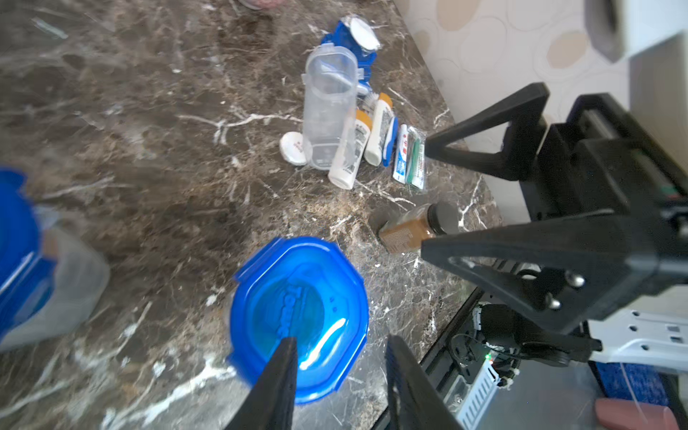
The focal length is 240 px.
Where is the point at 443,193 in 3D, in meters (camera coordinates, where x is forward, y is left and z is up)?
(0.491, -0.201, 0.042)

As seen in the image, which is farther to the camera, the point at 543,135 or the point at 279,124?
the point at 279,124

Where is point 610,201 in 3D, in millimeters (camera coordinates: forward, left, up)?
(107, -116, 6)

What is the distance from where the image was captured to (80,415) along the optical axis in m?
0.180

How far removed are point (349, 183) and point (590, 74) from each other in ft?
1.673

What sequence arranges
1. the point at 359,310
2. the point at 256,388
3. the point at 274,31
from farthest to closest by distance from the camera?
the point at 274,31, the point at 359,310, the point at 256,388

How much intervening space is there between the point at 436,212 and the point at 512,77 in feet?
1.489

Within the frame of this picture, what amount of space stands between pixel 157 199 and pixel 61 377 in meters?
0.147

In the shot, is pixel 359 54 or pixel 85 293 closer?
pixel 85 293

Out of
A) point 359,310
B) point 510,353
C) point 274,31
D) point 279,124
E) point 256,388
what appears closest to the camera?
point 256,388

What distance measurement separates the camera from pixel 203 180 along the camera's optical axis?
267 millimetres

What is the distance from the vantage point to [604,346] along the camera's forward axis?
28.4cm

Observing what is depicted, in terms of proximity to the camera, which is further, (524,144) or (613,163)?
(524,144)

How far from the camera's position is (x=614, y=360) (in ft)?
0.926

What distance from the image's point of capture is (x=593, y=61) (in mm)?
448

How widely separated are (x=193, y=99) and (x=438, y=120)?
1.587 feet

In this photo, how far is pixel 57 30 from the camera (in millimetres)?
234

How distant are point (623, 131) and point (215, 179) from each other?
329 millimetres

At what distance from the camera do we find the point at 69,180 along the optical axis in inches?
8.25

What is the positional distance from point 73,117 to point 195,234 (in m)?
0.148

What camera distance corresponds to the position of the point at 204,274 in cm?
24.4

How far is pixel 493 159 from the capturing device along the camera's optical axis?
0.191 m

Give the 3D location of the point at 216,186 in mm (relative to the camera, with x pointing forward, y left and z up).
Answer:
(272, 146, 31)
